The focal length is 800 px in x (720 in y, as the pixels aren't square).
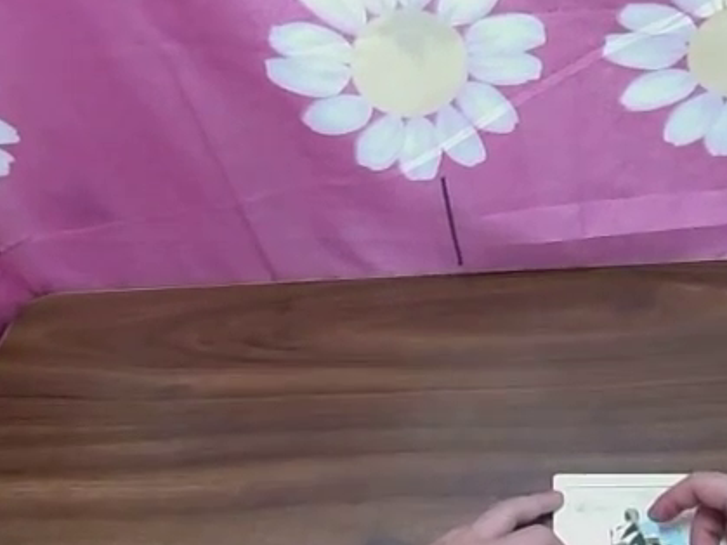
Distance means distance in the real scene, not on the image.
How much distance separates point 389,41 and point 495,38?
7.1 cm

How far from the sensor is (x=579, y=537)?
0.493 metres

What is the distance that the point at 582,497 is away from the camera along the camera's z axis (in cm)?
51.8

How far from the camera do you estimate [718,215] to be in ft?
1.992

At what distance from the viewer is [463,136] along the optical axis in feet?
1.871

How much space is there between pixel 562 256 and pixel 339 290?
199mm

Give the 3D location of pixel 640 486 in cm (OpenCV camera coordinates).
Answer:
(18.4, 15.9, 51.6)

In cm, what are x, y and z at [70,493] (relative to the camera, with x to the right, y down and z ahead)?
(-20.3, 17.3, 61.0)

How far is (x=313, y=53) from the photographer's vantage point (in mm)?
516

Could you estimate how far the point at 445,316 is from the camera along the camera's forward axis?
64.9 centimetres

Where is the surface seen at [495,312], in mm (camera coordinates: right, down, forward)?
(107, 35, 639)

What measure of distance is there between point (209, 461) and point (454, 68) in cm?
35.3

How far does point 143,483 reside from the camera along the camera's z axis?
599 millimetres

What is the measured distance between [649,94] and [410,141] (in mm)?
174

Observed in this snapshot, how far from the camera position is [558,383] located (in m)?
0.574

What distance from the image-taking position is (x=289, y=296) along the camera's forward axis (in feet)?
2.375
